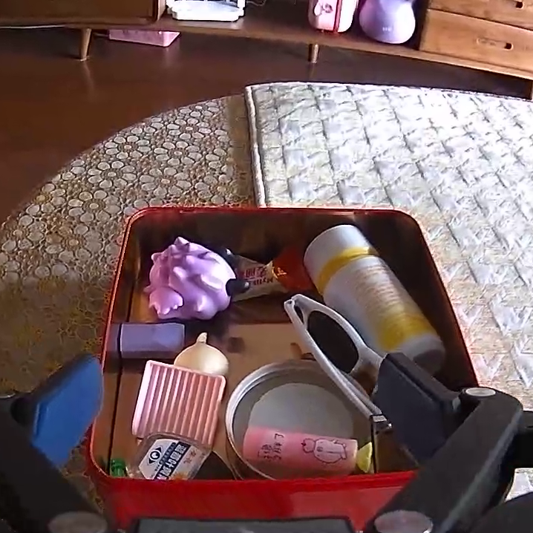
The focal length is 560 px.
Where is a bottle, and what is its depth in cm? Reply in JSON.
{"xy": [368, 289], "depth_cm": 30.8}
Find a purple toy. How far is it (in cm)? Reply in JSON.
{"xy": [187, 285], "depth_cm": 31.3}
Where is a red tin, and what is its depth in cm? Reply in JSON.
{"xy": [249, 497], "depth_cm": 21.4}
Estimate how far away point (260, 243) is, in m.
0.36
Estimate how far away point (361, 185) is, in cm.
47.8
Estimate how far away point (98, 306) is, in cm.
35.8
